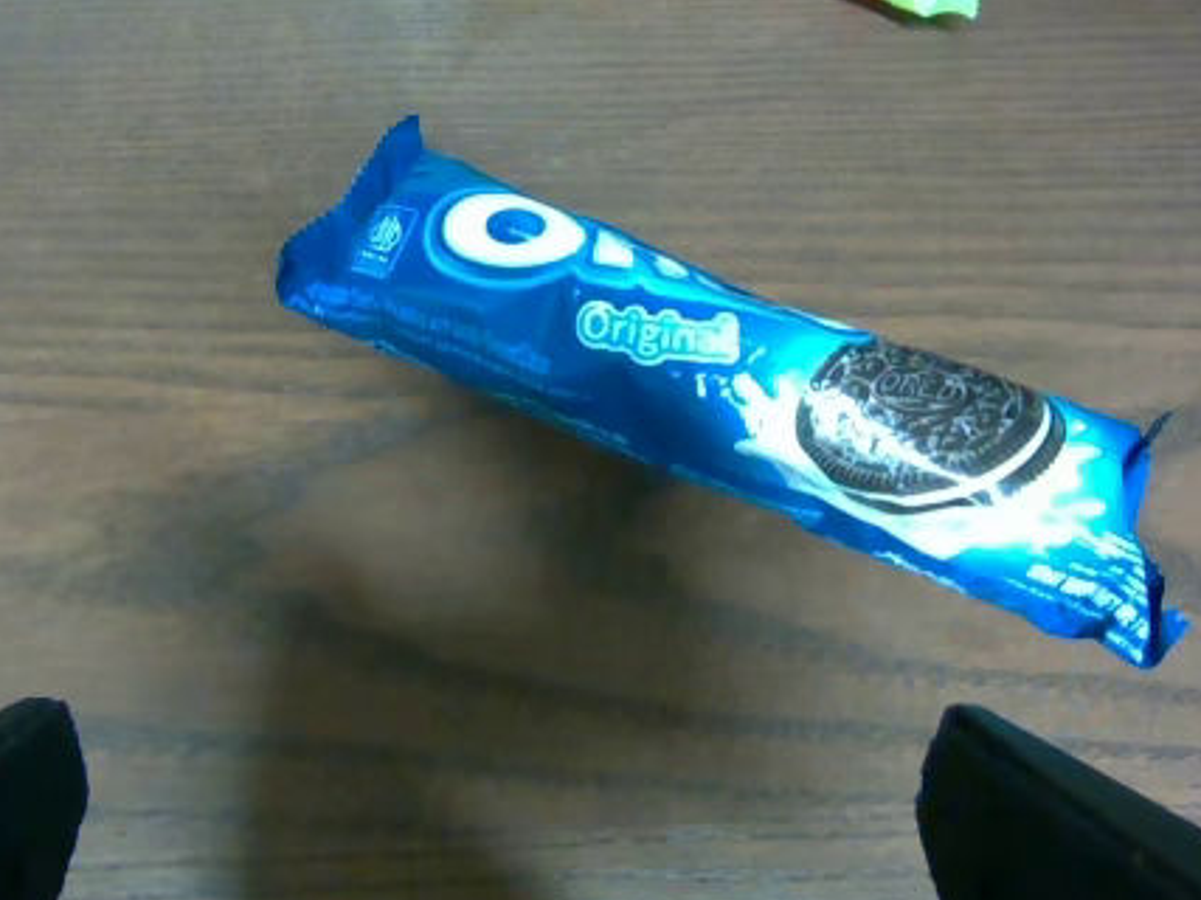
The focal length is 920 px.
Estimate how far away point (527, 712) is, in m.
0.191
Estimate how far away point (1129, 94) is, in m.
0.248
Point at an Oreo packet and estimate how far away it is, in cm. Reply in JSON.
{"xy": [952, 471], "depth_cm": 16.6}
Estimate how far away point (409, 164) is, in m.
0.205
